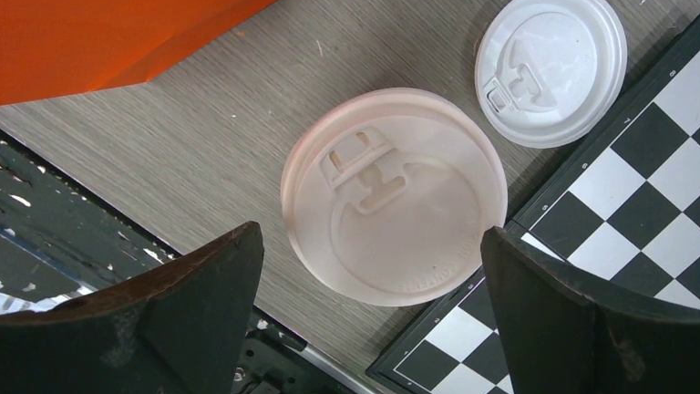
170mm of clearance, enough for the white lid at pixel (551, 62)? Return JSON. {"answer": true}
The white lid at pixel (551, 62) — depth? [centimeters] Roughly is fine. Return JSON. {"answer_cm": 24}
